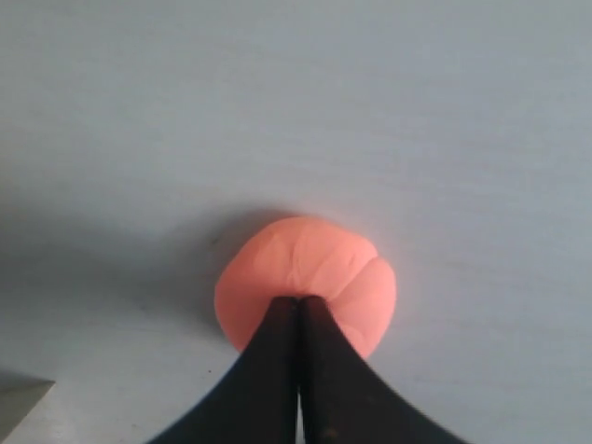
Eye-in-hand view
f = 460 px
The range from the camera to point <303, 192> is 0.132 metres.
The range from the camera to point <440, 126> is 0.124 metres.
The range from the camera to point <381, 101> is 0.123 metres.
